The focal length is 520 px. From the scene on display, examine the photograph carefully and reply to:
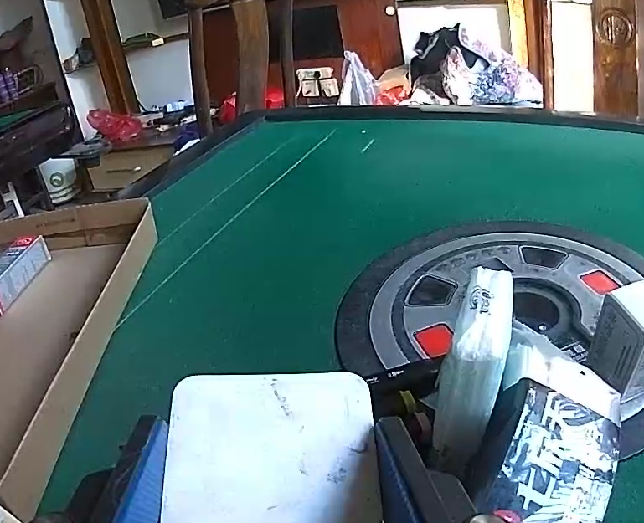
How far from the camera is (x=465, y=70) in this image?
1.746 m

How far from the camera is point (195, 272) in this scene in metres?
0.392

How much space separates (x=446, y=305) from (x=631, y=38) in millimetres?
1115

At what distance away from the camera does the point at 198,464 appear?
0.103 metres

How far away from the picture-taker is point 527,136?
56.3cm

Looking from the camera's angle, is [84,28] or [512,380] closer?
[512,380]

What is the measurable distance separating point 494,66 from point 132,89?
6.830 ft

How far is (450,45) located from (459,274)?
5.494 ft

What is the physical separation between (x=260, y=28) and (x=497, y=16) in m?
1.337

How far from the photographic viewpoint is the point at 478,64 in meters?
1.724

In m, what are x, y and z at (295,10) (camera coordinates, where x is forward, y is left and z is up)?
(2.233, 0.103, 1.186)

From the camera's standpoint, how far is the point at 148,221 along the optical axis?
416 millimetres

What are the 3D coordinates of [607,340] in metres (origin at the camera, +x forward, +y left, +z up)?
(0.227, -0.143, -0.037)

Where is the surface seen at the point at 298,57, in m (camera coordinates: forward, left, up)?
(2.357, 0.097, 0.986)

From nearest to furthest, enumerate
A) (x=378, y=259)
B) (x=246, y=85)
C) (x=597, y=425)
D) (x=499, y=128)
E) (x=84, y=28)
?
(x=597, y=425) < (x=378, y=259) < (x=499, y=128) < (x=246, y=85) < (x=84, y=28)

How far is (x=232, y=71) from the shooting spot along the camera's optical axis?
2.589 metres

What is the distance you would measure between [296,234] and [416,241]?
10.1 cm

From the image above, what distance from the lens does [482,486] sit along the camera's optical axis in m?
0.153

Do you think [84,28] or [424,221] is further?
[84,28]

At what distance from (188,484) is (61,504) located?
16.3cm

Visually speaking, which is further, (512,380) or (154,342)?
(154,342)

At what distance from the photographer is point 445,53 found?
1.810m

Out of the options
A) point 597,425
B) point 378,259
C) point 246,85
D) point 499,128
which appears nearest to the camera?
point 597,425
